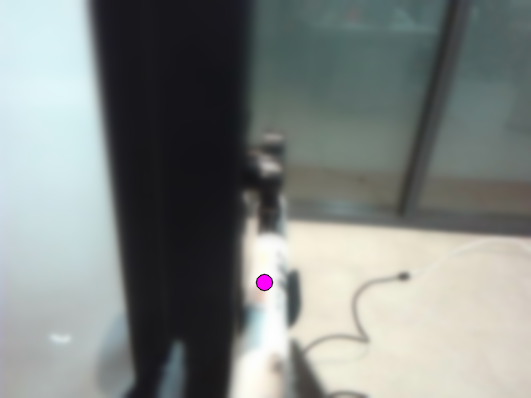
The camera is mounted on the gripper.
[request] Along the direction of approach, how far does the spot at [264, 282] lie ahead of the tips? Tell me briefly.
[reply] 2.7 cm along the approach axis.
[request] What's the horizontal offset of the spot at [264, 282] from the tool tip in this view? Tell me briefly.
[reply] 0.6 cm right.
